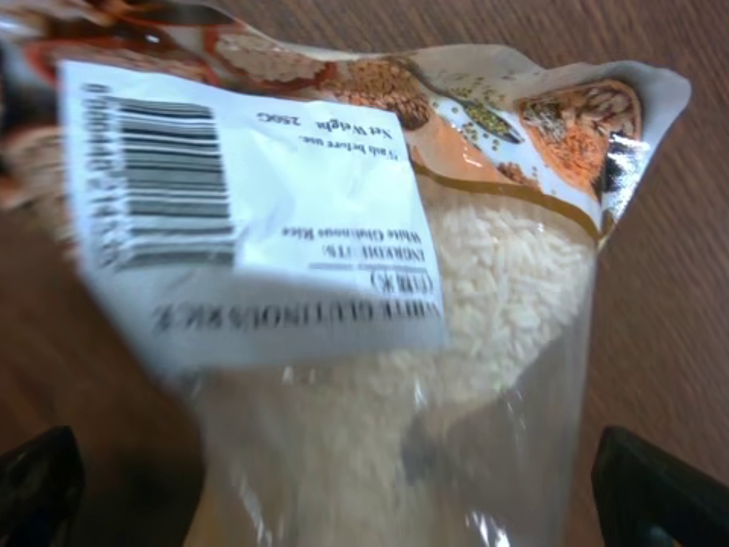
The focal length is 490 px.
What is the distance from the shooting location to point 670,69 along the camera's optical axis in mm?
129

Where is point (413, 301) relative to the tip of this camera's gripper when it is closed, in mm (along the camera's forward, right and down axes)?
(-25, 11, -31)

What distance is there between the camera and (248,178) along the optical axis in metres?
0.062

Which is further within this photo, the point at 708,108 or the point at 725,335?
the point at 725,335

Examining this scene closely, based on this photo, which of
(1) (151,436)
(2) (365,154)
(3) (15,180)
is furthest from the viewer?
(1) (151,436)

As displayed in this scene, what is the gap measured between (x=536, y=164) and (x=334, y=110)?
0.157ft

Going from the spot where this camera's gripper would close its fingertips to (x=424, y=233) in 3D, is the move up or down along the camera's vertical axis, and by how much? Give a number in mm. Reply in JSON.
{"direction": "up", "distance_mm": 41}

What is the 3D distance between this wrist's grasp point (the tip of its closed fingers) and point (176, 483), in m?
0.090

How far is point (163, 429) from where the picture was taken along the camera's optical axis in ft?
0.492

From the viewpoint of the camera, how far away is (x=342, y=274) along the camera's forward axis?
6.5cm

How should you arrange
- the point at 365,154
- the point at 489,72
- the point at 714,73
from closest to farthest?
the point at 365,154
the point at 489,72
the point at 714,73

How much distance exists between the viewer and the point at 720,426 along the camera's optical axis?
0.164m

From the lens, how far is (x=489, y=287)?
9.7 cm

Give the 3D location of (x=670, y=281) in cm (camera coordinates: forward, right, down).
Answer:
(14.7, 8.9, 0.2)

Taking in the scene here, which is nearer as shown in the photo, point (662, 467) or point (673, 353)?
point (662, 467)

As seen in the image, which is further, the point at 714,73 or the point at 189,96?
the point at 714,73

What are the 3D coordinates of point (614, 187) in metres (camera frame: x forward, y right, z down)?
(0.120, 0.060, -0.021)

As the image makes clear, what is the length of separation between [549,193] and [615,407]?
9.2cm

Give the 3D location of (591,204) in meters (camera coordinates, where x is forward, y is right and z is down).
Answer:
(0.108, 0.049, -0.015)

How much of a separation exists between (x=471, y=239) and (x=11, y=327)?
13.1 cm

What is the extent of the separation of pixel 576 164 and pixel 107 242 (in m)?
0.096

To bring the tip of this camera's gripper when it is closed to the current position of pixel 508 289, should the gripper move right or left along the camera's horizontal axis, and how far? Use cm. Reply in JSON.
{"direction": "right", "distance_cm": 3.3}

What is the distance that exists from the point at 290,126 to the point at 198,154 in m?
0.015

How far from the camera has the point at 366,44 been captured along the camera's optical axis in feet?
0.400

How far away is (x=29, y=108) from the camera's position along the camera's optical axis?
0.177ft

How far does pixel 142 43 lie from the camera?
65 mm

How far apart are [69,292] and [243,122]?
0.329 feet
